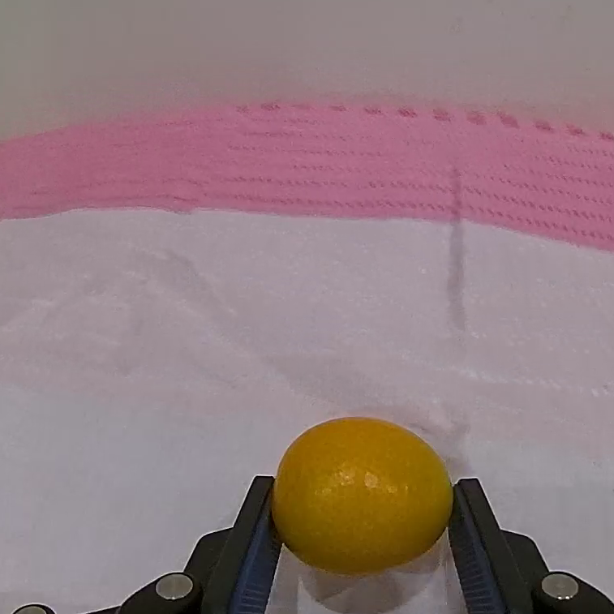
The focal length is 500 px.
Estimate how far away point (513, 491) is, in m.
0.151
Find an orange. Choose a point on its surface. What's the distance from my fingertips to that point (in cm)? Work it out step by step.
Where the fingertips would meet: at (367, 500), depth ≈ 12.9 cm
Orange: at (361, 488), depth ≈ 10.0 cm
Ahead = object depth − fingertip depth = 10.0 − 12.9 = -2.9 cm
Right of the fingertips ≈ -0.2 cm
Down from the fingertips ≈ -1.1 cm
Straight-line distance = √(ahead² + right² + down²) = √((-2.9)² + (-0.2)² + (-1.1)²) = 3.1 cm
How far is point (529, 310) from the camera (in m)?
0.205
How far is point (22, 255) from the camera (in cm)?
24.0
